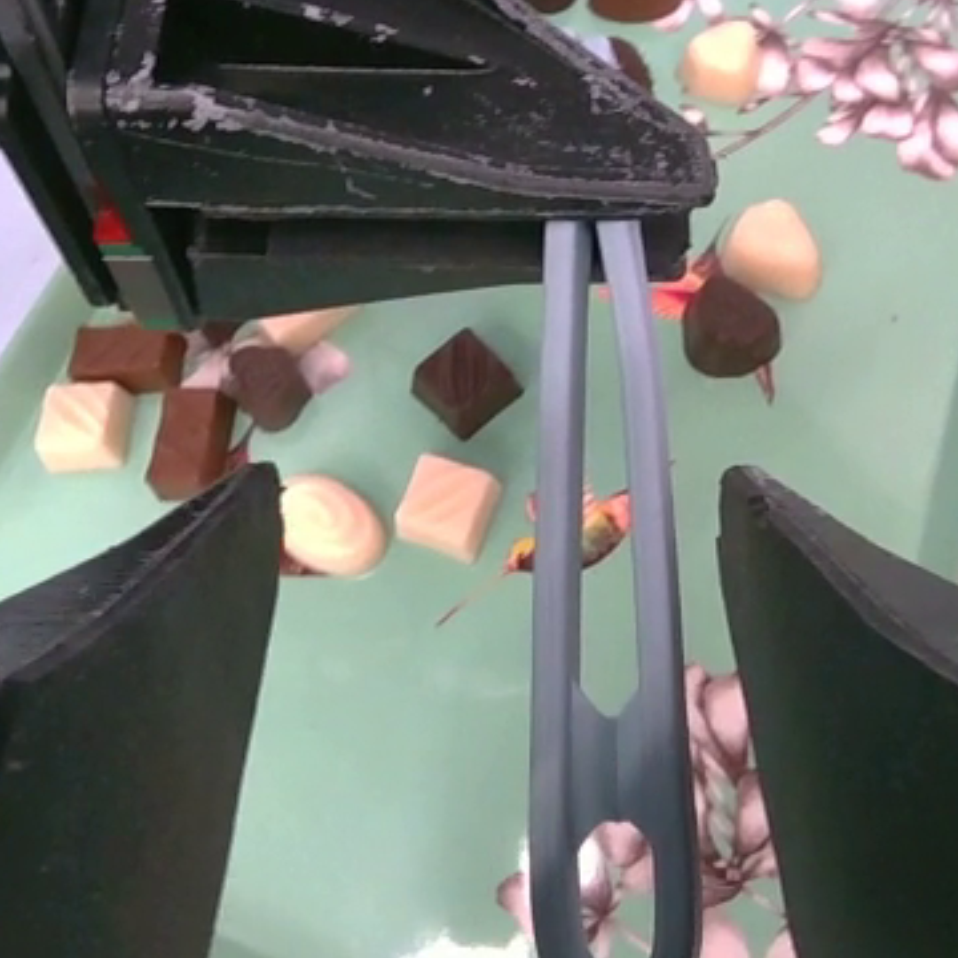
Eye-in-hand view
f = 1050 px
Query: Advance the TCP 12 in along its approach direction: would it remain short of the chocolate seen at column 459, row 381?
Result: No.
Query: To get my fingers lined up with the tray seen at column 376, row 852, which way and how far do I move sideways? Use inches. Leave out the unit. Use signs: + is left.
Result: +1.3
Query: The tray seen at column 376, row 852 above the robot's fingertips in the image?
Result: No.
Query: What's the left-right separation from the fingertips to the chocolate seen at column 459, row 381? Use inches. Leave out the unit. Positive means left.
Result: +0.5
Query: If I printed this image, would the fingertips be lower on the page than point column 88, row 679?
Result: No.
